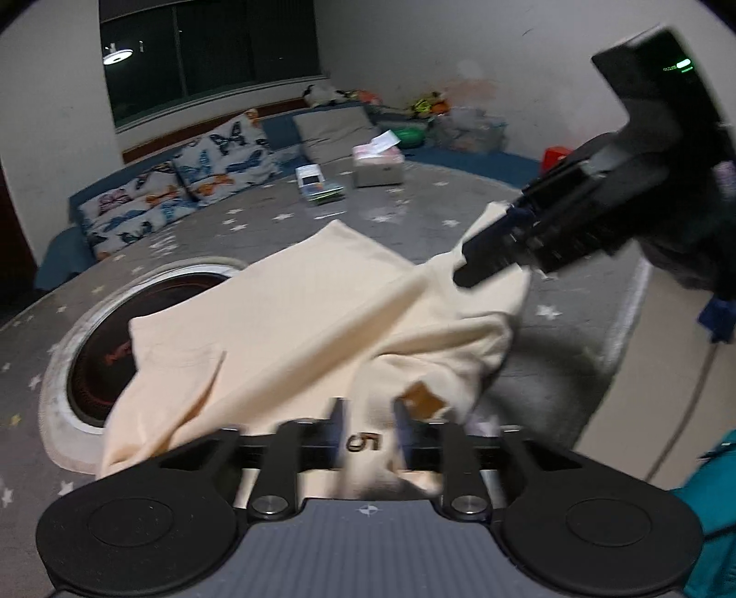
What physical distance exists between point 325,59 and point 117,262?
10.536 feet

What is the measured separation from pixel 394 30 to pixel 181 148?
183.5 centimetres

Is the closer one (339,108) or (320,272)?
(320,272)

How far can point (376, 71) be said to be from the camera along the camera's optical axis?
7.512 feet

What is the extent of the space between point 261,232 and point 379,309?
0.931ft

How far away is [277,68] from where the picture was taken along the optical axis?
240.5cm

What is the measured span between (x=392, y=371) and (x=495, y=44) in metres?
2.39

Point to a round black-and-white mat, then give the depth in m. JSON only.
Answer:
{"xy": [88, 350], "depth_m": 0.300}

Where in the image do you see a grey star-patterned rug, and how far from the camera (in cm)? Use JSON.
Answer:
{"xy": [414, 193], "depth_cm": 53.2}

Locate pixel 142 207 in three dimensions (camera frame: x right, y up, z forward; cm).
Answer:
(-120.5, 61.6, 144.1)

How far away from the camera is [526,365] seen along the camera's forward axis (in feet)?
0.78

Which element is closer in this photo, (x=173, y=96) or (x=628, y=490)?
(x=628, y=490)

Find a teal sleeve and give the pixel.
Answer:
(718, 497)

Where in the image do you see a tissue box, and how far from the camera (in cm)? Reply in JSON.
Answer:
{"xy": [378, 166], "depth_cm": 55.1}

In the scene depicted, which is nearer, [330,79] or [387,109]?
[387,109]

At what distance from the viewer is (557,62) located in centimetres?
134.8

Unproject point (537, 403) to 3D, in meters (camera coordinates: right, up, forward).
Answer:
(0.115, -0.055, 0.212)

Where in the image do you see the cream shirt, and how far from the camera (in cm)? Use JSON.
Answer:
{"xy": [299, 313], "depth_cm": 30.3}

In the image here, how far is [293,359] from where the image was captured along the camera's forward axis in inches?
9.19

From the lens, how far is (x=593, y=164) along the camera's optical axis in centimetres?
15.1

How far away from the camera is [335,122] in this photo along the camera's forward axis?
2118mm

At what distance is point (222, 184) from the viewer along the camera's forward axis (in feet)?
5.63
